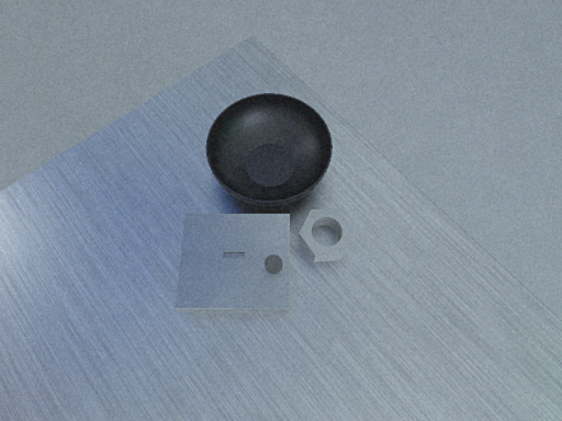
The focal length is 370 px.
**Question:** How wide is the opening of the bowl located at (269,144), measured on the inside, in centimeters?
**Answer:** 10.1

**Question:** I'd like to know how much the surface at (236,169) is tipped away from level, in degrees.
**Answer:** 30

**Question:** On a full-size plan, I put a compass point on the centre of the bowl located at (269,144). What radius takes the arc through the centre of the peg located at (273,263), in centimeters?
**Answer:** 9.9

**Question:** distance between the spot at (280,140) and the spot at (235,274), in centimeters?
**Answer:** 13.6

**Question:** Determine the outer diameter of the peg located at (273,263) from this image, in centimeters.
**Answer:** 1.3

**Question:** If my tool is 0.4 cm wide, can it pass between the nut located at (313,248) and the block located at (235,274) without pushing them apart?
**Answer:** Yes

